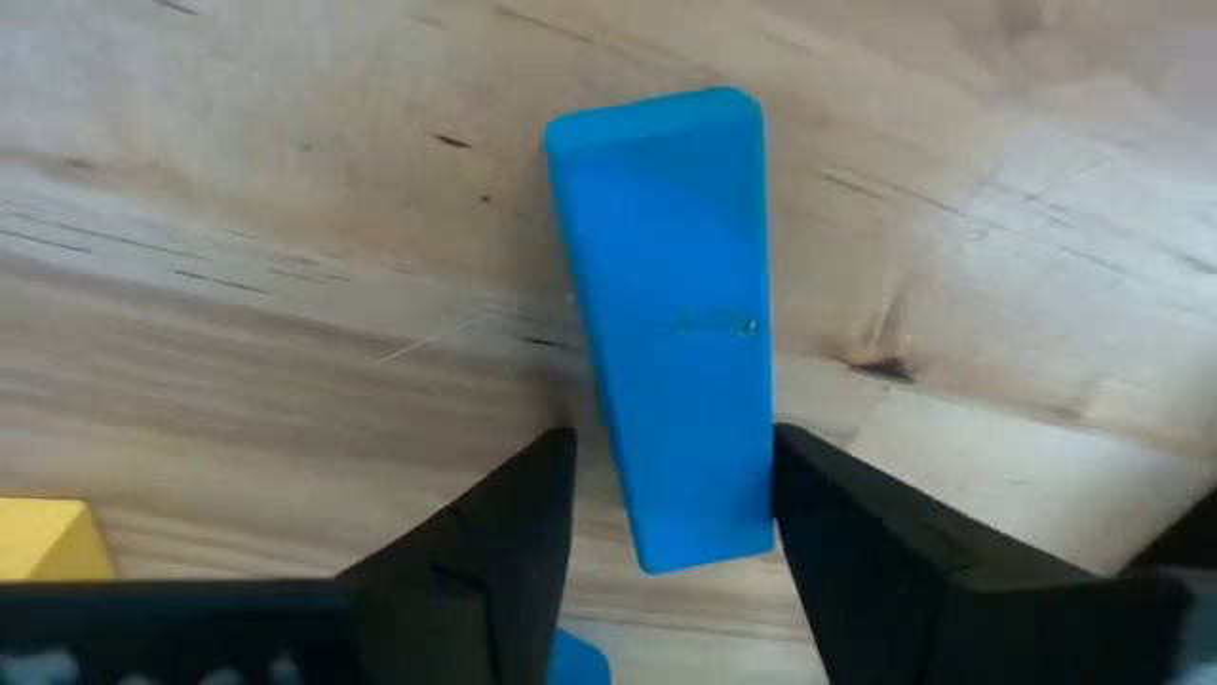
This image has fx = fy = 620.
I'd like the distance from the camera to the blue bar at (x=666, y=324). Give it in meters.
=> 0.078 meters
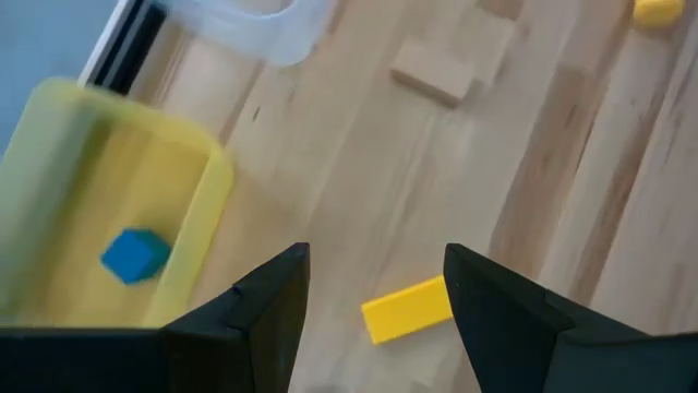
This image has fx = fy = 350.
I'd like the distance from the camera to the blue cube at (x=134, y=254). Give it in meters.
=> 0.247 meters
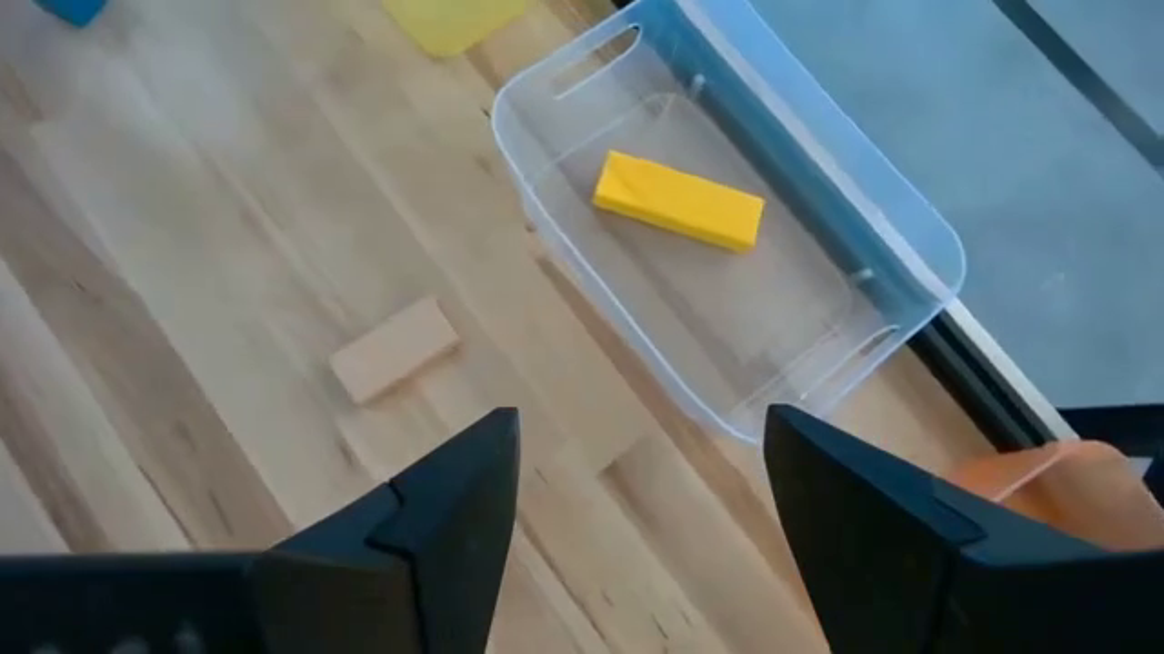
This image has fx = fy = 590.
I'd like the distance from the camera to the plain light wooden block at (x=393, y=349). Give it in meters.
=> 0.301 meters
